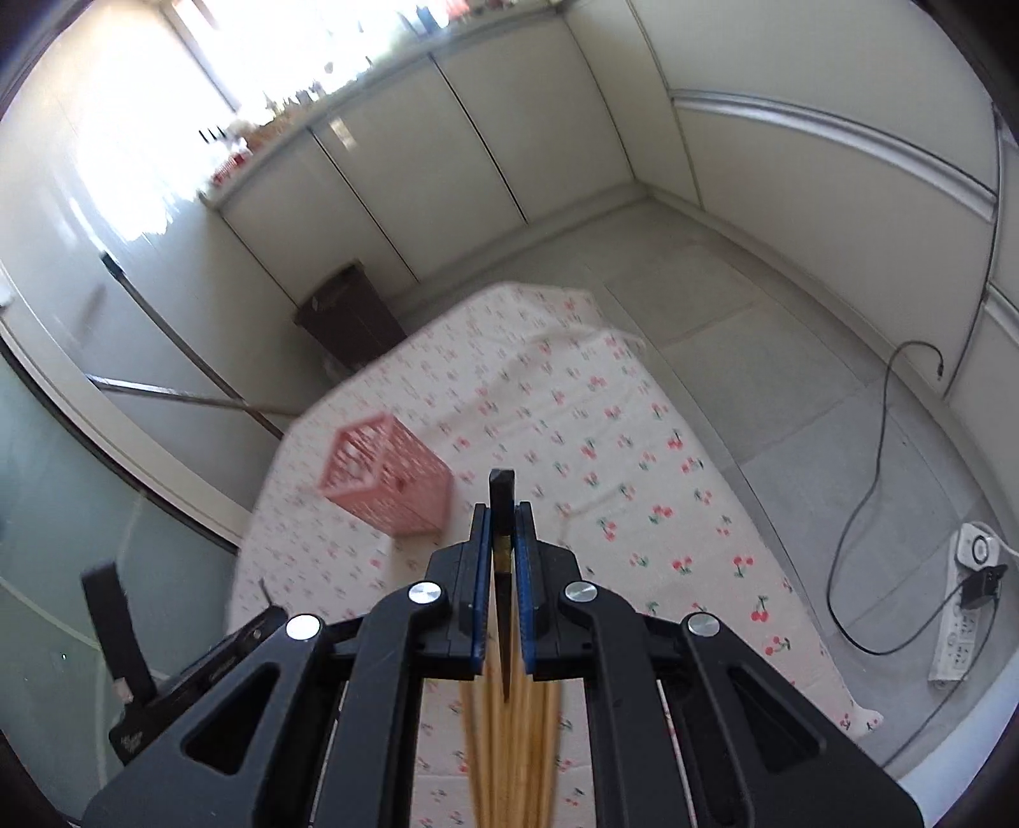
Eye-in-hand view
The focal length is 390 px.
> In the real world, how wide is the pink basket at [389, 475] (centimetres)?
13 cm
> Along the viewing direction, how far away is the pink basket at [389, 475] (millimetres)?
306 mm
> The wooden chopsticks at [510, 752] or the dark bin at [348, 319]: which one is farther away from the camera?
The dark bin
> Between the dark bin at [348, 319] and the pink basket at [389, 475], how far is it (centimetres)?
81 cm
